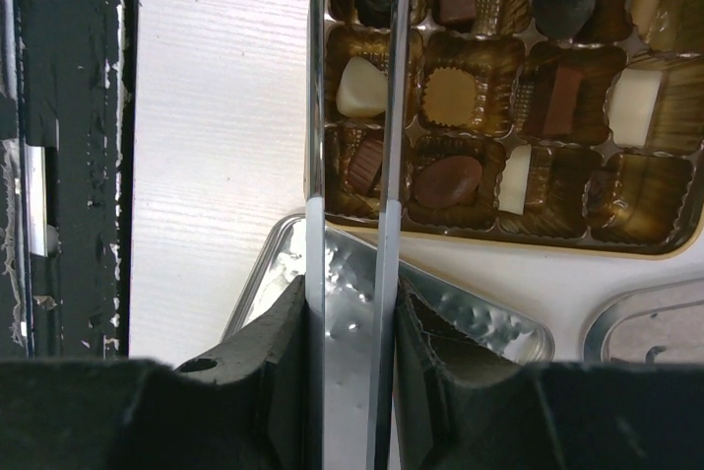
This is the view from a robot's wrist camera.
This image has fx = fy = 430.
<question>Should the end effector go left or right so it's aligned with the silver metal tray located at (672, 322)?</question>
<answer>right</answer>
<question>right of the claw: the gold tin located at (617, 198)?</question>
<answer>yep</answer>
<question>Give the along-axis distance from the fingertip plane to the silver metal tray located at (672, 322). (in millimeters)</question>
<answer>39 millimeters</answer>
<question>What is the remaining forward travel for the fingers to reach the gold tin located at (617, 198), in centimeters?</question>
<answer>6 centimeters</answer>
